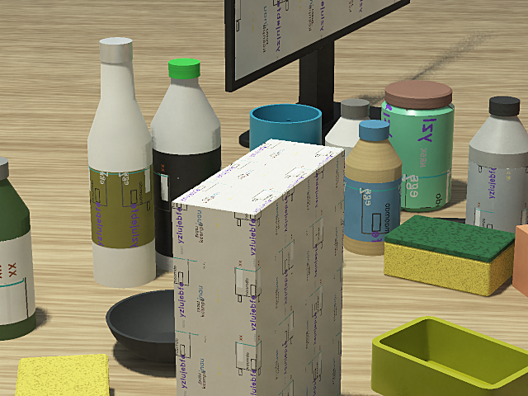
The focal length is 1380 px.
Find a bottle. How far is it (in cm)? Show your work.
Pixel: (181, 148)
Opposite edges: (153, 165), (220, 165)
Size in pixels = 220 - 153 = 67 px
True size ~ 6.5 cm
Depth = focal length * true size / size in pixels = 1380 * 6.5 / 67 = 133.9 cm
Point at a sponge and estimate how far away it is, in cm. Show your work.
Pixel: (450, 255)
Opposite edges: (385, 243), (512, 267)
Size in pixels = sqrt((512 - 385)**2 + (267 - 243)**2) = 129 px
True size ~ 12.3 cm
Depth = focal length * true size / size in pixels = 1380 * 12.3 / 129 = 131.6 cm
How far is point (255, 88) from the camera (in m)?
2.00
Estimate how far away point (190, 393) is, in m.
0.93
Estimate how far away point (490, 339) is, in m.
1.10
